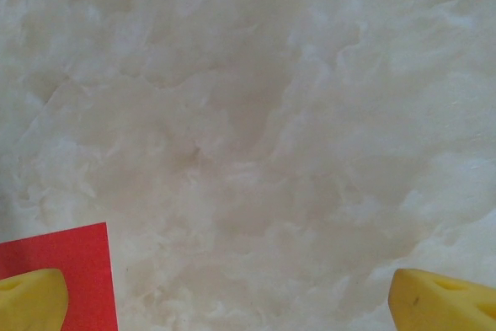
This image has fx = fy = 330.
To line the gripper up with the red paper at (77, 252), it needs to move 10.3 cm to the left.
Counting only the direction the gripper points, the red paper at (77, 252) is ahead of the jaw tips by 10.9 cm.
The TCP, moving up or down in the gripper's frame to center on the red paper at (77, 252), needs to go 8.3 cm down.
